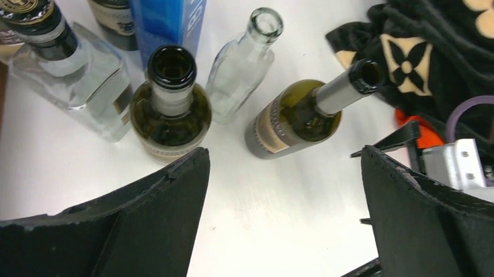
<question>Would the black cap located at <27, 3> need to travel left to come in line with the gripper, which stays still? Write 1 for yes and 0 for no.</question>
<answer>0</answer>
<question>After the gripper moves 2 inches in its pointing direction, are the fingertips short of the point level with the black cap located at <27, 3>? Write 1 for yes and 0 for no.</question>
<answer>1</answer>
